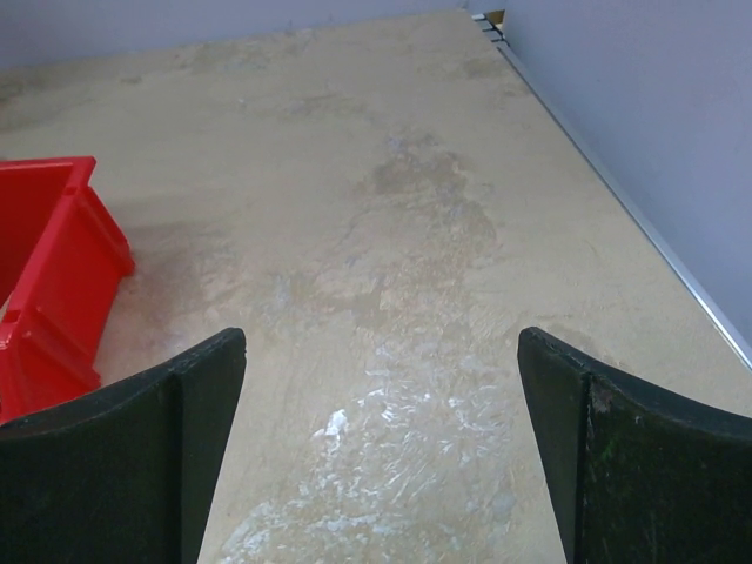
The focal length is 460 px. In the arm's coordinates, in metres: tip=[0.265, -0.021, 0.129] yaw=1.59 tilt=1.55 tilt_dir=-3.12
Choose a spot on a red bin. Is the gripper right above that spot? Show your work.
Red bin: at (66, 259)
Going straight down, the gripper lands at: (390, 459)
Offset right in the image ≈ -0.179 m
Offset up in the image ≈ 0.090 m
Image right, in the arm's axes = (cos(yaw), sin(yaw)) = (cos(1.59), sin(1.59)) = (-0.019, 1.000)
Image up, in the arm's axes = (-sin(yaw), cos(yaw)) = (-1.000, -0.019)
Move = offset right * image right + offset up * image up = -0.179 * (-0.019, 1.000) + 0.090 * (-1.000, -0.019) = (-0.087, -0.181) m
New position = tip + move = (0.265, -0.021) + (-0.087, -0.181) = (0.178, -0.202) m
Length of the move = sqrt((-0.087)^2 + (-0.181)^2) = 0.201 m
Lined up (within 0.02 m)? 0.201 >= 0.02, so no
